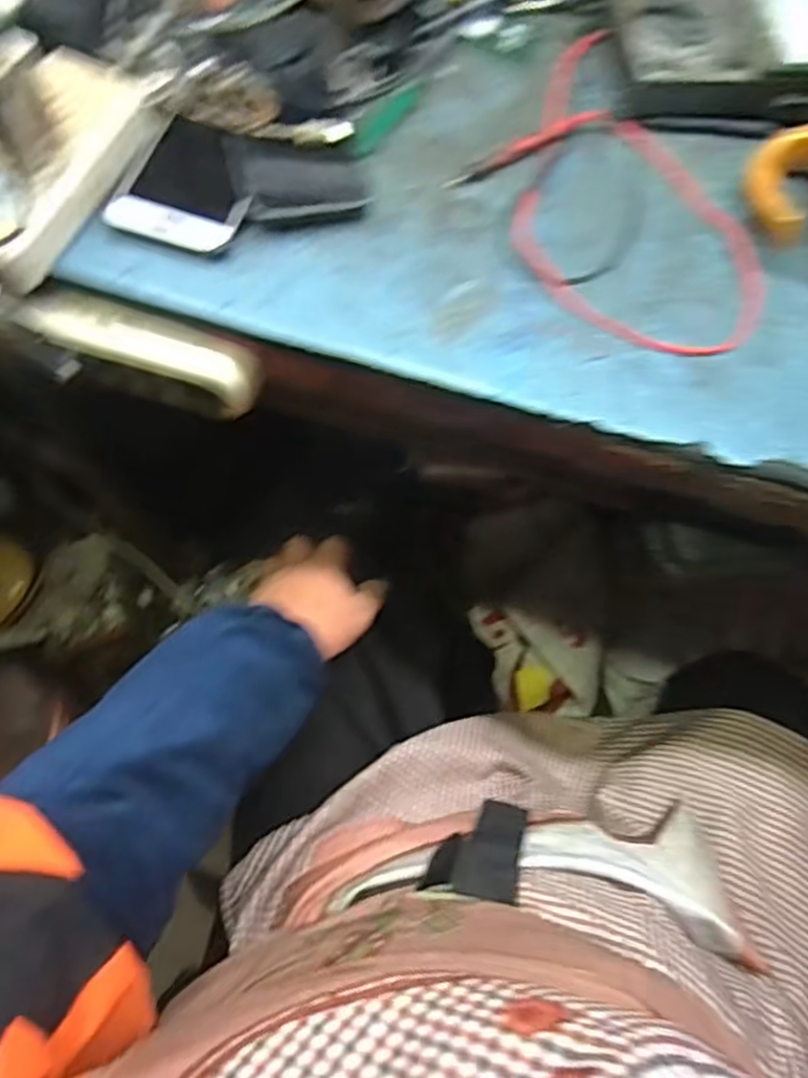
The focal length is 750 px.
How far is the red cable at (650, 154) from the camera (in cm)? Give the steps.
Edges: (545, 94), (749, 339)
Real span ≈ 20.9 cm
Apparent span = √((749 − 545)² + (339 − 94)²) = 319 px
Depth = focal length × real span ÷ apparent span = 750 × 20.9 ÷ 319 = 49.1 cm
